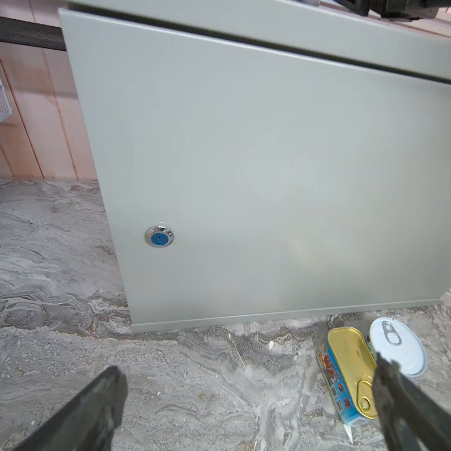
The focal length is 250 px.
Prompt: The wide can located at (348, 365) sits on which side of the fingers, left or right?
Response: Right

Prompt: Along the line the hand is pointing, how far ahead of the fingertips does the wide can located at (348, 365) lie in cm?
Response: 15.4 cm

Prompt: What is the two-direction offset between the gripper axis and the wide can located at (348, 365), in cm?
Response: Right by 13.2 cm, down by 19.8 cm

